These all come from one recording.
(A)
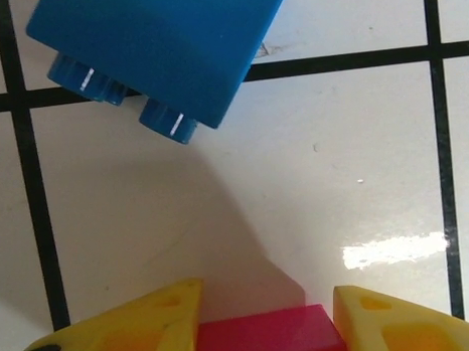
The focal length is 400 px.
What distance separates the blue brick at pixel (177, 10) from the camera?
Relative to the camera, the blue brick at pixel (177, 10) sits at a depth of 66 mm.

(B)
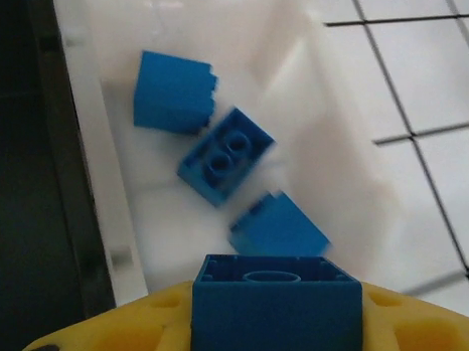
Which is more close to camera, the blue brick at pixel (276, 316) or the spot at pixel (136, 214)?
Between the spot at pixel (136, 214) and the blue brick at pixel (276, 316), the nearer to the camera turns out to be the blue brick at pixel (276, 316).

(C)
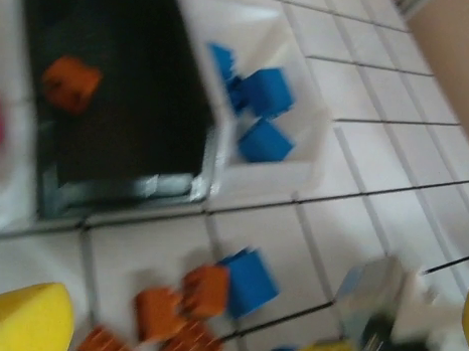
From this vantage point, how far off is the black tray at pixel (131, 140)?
The camera sees the black tray at pixel (131, 140) at a depth of 339 mm.

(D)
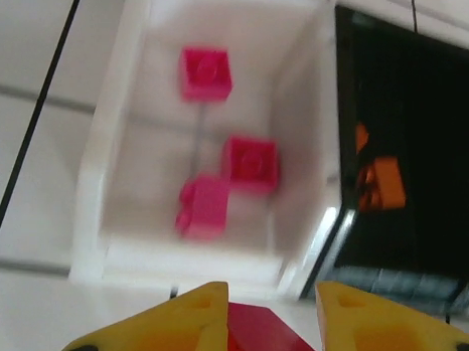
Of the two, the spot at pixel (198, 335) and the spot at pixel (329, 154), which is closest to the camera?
Between the spot at pixel (329, 154) and the spot at pixel (198, 335), the nearer to the camera turns out to be the spot at pixel (198, 335).

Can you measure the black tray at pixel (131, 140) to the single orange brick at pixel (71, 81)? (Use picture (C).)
The estimated distance from the single orange brick at pixel (71, 81) to the black tray at pixel (131, 140) is 66 mm.

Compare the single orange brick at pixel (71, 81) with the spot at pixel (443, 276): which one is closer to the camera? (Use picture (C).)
Of the single orange brick at pixel (71, 81) and the spot at pixel (443, 276), nearest the camera position is the single orange brick at pixel (71, 81).

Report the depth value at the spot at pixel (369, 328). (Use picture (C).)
Seen from the camera, the spot at pixel (369, 328) lies at a depth of 147 mm.

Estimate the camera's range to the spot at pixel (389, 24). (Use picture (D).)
The z-distance from the camera to the spot at pixel (389, 24) is 255 mm.

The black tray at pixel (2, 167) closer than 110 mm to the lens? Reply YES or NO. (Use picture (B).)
NO.

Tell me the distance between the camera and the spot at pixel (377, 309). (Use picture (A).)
The camera is separated from the spot at pixel (377, 309) by 77 mm.

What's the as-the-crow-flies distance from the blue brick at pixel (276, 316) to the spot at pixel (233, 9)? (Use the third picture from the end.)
distance from the blue brick at pixel (276, 316) to the spot at pixel (233, 9) is roughly 185 mm

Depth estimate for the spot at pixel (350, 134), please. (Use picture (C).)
The camera sees the spot at pixel (350, 134) at a depth of 487 mm.

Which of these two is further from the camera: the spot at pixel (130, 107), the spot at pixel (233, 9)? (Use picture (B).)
In terms of distance to the camera, between the spot at pixel (130, 107) and the spot at pixel (233, 9) the larger belongs to the spot at pixel (130, 107).

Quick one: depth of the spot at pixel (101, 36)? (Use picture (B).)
The range from the camera to the spot at pixel (101, 36) is 195 mm.

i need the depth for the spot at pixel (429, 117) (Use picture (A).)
Along the camera's viewing axis, the spot at pixel (429, 117) is 99 mm out.

